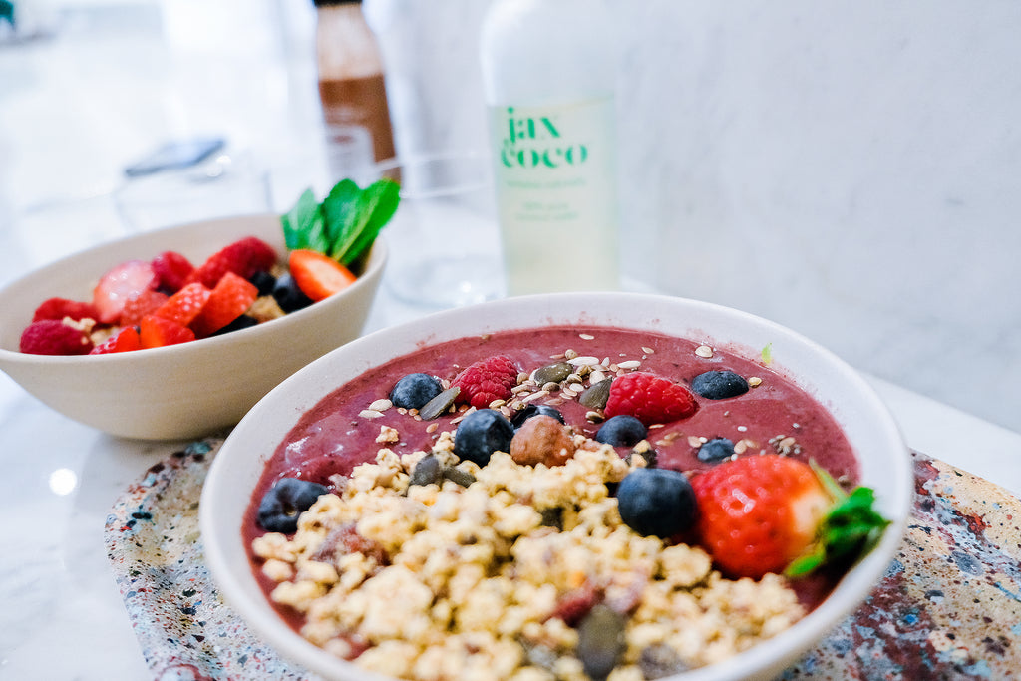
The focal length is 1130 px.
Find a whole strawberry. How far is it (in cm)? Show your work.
Position in the image: (779, 515)
Opposite edges: (697, 508), (885, 523)
Size in the image = √((885 - 697)² + (523 - 508)²) = 189 px
Real size ≈ 4.0 cm
Distance = focal length · real size / size in the image = 1130 · 4.0 / 189 = 23.9 cm
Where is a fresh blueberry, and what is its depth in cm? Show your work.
Position in the image: (656, 502)
Opposite edges: (617, 493), (694, 510)
Size in the image = √((694 - 617)² + (510 - 493)²) = 79 px
Real size ≈ 1.7 cm
Distance = focal length · real size / size in the image = 1130 · 1.7 / 79 = 24.3 cm
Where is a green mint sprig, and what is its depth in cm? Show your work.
Position in the image: (341, 218)
Opposite edges: (284, 239), (399, 199)
Size in the image = √((399 - 284)² + (239 - 199)²) = 122 px
Real size ≈ 4.3 cm
Distance = focal length · real size / size in the image = 1130 · 4.3 / 122 = 39.8 cm
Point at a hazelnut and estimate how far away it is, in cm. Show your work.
Position in the image: (542, 442)
Opposite edges: (510, 444), (572, 440)
Size in the image = √((572 - 510)² + (444 - 440)²) = 62 px
Real size ≈ 1.5 cm
Distance = focal length · real size / size in the image = 1130 · 1.5 / 62 = 27.3 cm
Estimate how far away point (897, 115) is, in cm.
32.7
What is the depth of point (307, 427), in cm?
29.9
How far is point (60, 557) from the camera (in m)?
0.32
